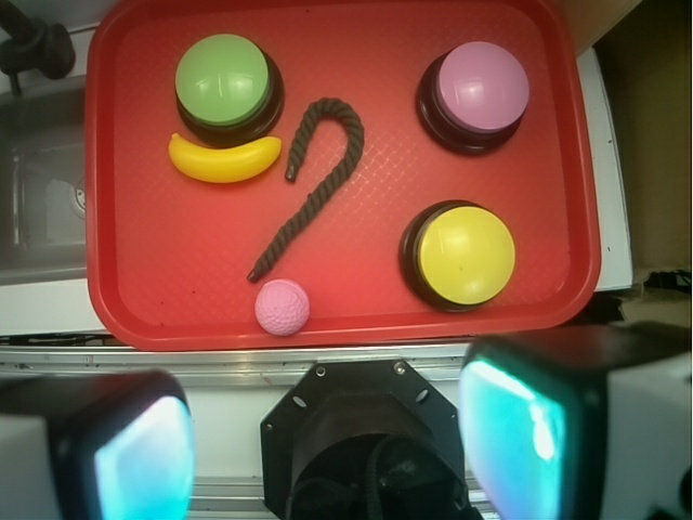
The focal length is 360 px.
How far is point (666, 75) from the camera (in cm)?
26.6
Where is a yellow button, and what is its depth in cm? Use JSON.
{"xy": [467, 255], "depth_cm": 25.9}
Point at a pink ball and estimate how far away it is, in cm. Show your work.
Pixel: (283, 306)
Endpoints: (282, 278), (282, 336)
Span in pixels = 336 - 278 = 58 px
Actual span: about 4.2 cm
Depth = focal length * actual span / span in pixels = 360 * 4.2 / 58 = 26.1 cm
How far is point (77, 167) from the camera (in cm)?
29.0
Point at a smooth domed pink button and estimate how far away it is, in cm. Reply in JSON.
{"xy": [482, 87], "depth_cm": 26.7}
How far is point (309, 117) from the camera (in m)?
0.290
